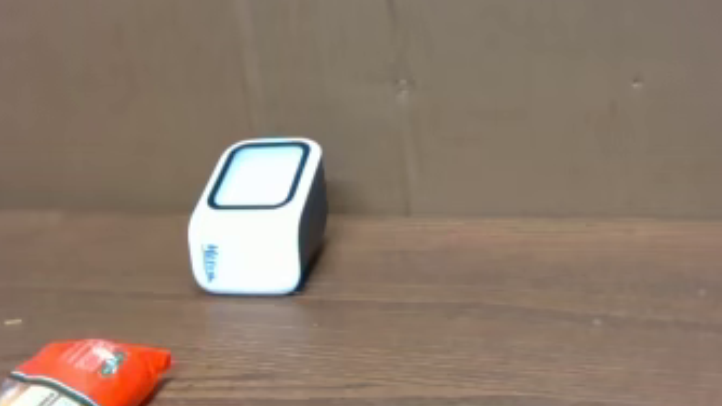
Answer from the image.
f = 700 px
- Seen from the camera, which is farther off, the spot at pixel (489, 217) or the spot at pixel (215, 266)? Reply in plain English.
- Ranking the spot at pixel (489, 217) and the spot at pixel (215, 266) by depth, the farther comes out as the spot at pixel (489, 217).
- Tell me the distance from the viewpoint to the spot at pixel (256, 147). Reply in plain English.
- In camera coordinates, the spot at pixel (256, 147) has a depth of 606 mm.
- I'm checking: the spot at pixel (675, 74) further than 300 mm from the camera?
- Yes.
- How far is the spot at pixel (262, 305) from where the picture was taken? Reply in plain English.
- The range from the camera to the spot at pixel (262, 305) is 536 mm.
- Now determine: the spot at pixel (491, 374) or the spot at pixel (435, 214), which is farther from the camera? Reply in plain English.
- Out of the spot at pixel (491, 374) and the spot at pixel (435, 214), the one further from the camera is the spot at pixel (435, 214).
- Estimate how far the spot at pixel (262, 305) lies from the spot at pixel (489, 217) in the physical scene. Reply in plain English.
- The Euclidean distance from the spot at pixel (489, 217) to the spot at pixel (262, 305) measures 234 mm.
